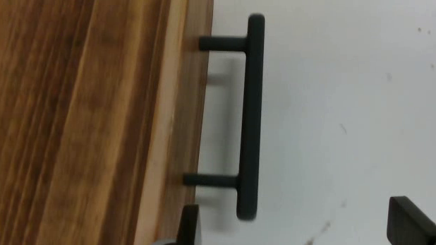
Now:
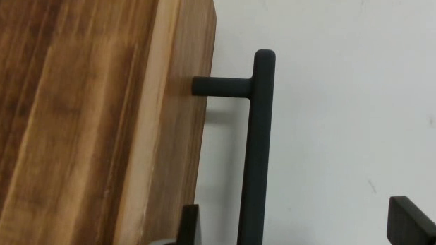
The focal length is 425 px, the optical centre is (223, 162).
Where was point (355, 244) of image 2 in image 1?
[329, 169]
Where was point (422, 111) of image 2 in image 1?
[380, 71]
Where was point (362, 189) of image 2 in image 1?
[334, 129]
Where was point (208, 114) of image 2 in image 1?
[209, 76]
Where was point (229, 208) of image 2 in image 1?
[228, 147]
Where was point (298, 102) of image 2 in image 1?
[282, 66]
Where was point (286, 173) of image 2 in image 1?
[273, 119]
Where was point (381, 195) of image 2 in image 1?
[349, 133]
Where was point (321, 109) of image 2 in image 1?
[300, 71]
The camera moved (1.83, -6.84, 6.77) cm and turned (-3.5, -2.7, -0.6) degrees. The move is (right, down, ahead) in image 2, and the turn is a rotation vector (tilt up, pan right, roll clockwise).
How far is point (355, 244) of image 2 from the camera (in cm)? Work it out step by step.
Same point in image 1: (329, 169)
Lens distortion: small
Without the rotation = (329, 169) rotated by (3.5, 2.7, 0.6) degrees = (351, 144)
Shift in y = 144 - 244 = -100 px
Pixels from centre = 144 - 162 = -18 px
Depth = (focal length * move down - pixels from centre * move ahead) / shift = (425 * (-6.84) - (-18) * 6.77) / (-100) = (-2907 - (-121.86)) / (-100) = -2785.14 / (-100) = 27.9 cm
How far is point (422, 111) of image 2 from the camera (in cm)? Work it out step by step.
Same point in image 1: (380, 71)
Lens distortion: small
Without the rotation = (380, 71) rotated by (3.5, 2.7, 0.6) degrees = (407, 43)
Shift in y = 43 - 111 = -68 px
Pixels from centre = 43 - 162 = -119 px
Depth = (focal length * move down - pixels from centre * move ahead) / shift = (425 * (-6.84) - (-119) * 6.77) / (-68) = (-2907 - (-805.63)) / (-68) = -2101.37 / (-68) = 30.9 cm
